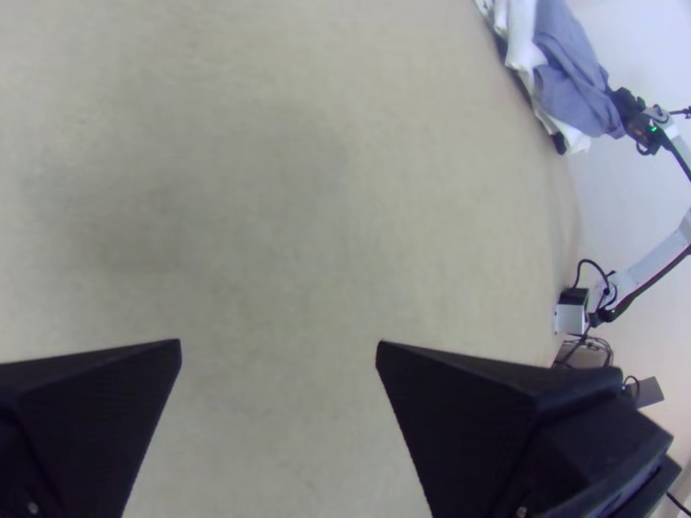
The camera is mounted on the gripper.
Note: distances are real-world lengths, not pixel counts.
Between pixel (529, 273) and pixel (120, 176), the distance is 47 centimeters.
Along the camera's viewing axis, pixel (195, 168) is 16 centimeters out.
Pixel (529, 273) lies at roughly 41 centimeters from the camera.
